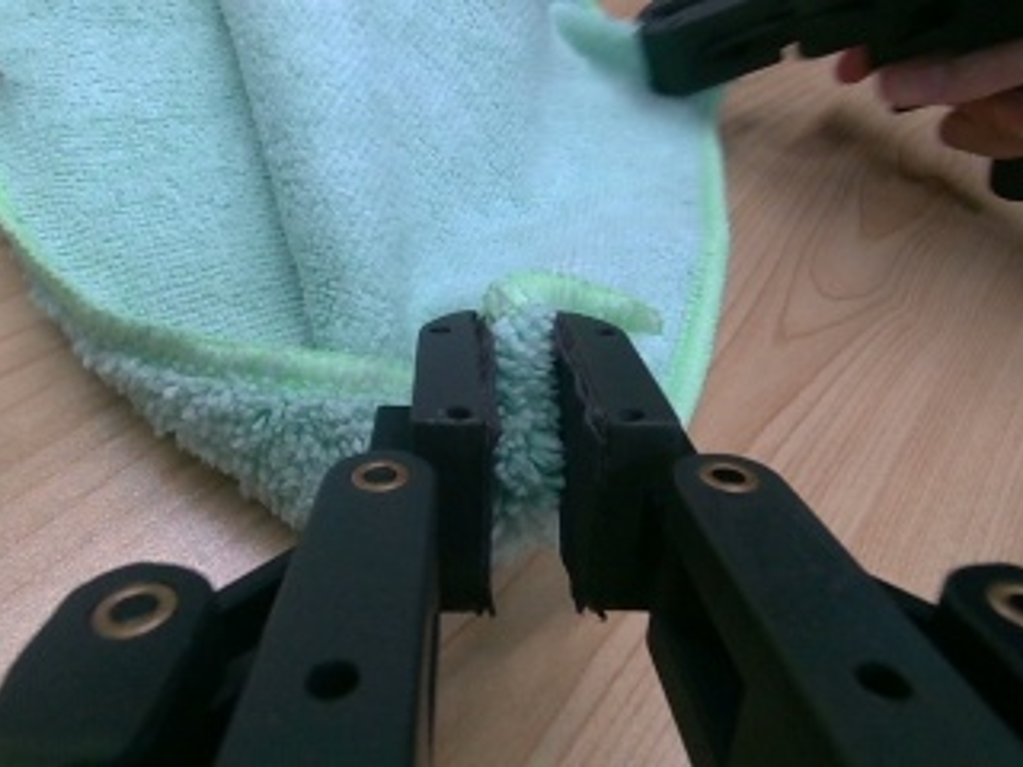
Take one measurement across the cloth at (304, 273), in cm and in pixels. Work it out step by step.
Physical size ≈ 15.6 cm
Edges: (27, 273), (724, 273)
Apparent size = 724 - 27 = 697 px
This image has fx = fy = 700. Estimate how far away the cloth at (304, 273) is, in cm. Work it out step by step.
Distance from the camera = focal length · physical size / apparent size = 700 · 15.6 / 697 = 15.7 cm
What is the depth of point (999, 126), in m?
0.220
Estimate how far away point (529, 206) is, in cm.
17.8
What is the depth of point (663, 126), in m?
0.215
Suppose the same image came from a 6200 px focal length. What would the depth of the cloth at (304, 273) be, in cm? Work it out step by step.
Distance from the camera = focal length · physical size / apparent size = 6200 · 15.6 / 697 = 138.8 cm
